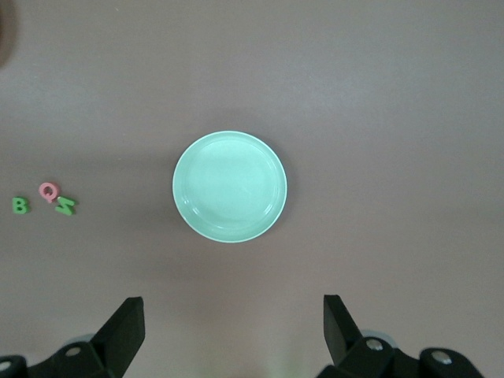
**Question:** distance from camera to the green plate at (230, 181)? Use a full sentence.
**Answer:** Along the camera's viewing axis, the green plate at (230, 181) is 54.4 centimetres out.

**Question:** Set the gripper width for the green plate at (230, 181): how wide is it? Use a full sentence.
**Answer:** For the green plate at (230, 181), the width is 19.7 centimetres.

